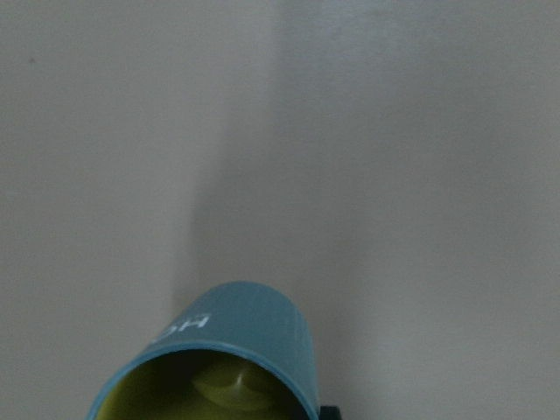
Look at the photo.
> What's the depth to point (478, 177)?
24.6 centimeters
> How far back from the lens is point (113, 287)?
27.7 centimeters
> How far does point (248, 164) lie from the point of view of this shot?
26.3 centimeters
